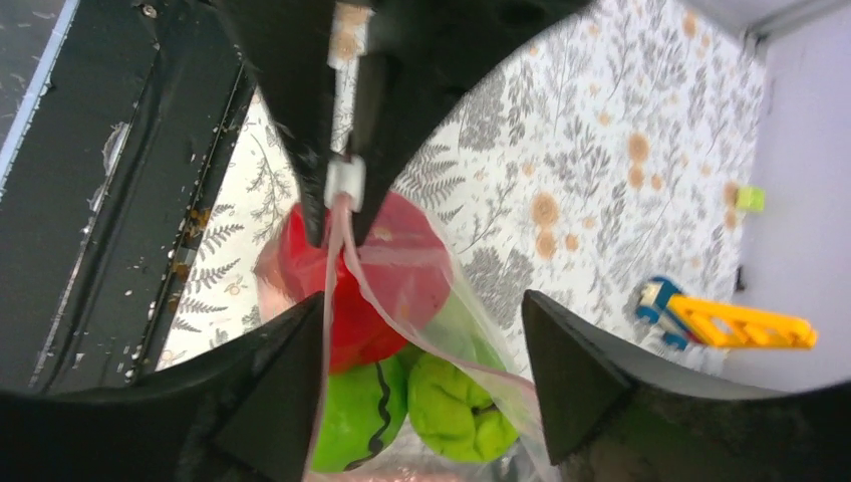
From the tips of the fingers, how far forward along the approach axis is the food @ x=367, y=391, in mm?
~7 millimeters.
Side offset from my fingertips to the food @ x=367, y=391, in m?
0.032 meters left.
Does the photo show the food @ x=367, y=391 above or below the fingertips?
Below.
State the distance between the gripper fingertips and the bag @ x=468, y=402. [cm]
~11.3 centimeters.
